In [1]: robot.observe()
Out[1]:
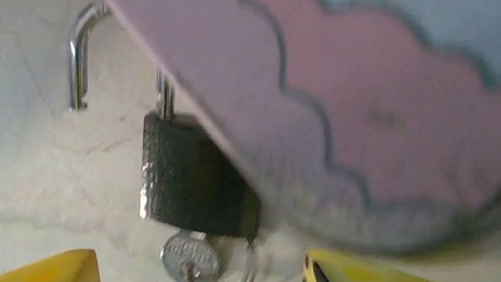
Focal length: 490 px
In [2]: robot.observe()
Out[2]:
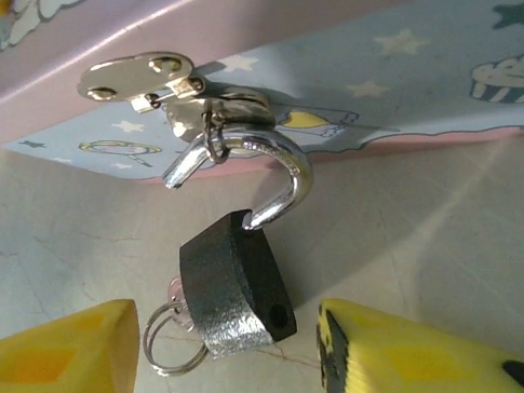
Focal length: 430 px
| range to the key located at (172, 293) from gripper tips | 5 cm |
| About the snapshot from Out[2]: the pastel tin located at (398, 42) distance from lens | 6 cm |
